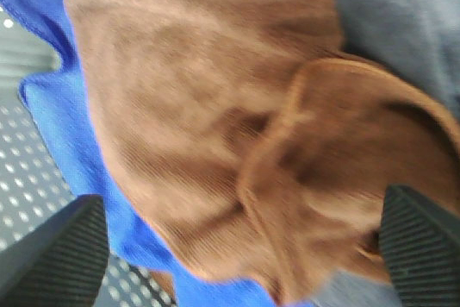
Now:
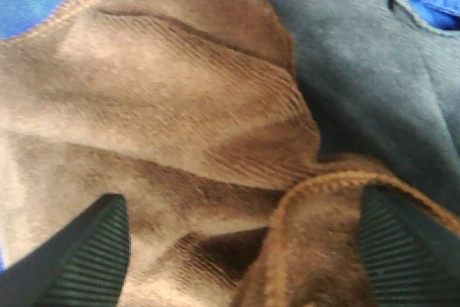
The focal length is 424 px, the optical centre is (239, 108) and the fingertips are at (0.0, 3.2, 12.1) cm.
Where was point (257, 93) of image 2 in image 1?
out of view
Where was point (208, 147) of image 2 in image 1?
[264, 23]
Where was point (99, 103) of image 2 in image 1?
out of view
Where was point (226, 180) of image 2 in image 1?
[273, 50]
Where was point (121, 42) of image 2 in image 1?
out of view
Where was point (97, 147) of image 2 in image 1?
[188, 20]
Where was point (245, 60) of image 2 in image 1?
out of view
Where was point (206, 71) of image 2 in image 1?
out of view
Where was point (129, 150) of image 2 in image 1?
[210, 21]
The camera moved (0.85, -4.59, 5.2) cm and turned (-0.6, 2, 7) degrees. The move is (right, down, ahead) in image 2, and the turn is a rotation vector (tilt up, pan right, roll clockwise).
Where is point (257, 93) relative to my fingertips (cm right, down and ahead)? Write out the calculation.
Match in image 1: out of view, so can't triangulate
Depth ~ 11.9 cm
Right of the camera = (x - centre x) * depth / focal length = (257 - 239) * 11.9 / 424 = 0.5 cm
Down from the camera = (y - centre y) * depth / focal length = (93 - 108) * 11.9 / 424 = -0.4 cm
From the fingertips = (right, down, depth) - fingertips = (0.5, -0.4, 11.9) - (0.0, 3.2, 12.1) = (0.5, -3.6, -0.2) cm
Would the fingertips close on that exact spot? no
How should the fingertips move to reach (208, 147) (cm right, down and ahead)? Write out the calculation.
Match in image 1: (264, 23)
Lens distortion: small
Without the rotation = (264, 23) rotated by (0.6, -2, -7) degrees = (238, 17)
Disparity in y = 17 - 147 = -130 px
Pixels from centre = 17 - 108 = -91 px
Depth = (focal length * move down - pixels from centre * move ahead) / disparity = (424 * (-4.59) - (-91) * 5.2) / (-130) = (-1946.16 - (-473.2)) / (-130) = -1472.96 / (-130) = 11.3 cm
Right of the camera = (x - centre x) * depth / focal length = (208 - 239) * 11.3 / 424 = -0.8 cm
Down from the camera = (y - centre y) * depth / focal length = (147 - 108) * 11.3 / 424 = 1.0 cm
From the fingertips = (right, down, depth) - fingertips = (-0.8, 1.0, 11.3) - (0.0, 3.2, 12.1) = (-0.8, -2.2, -0.8) cm
Would the fingertips close on that exact spot? no
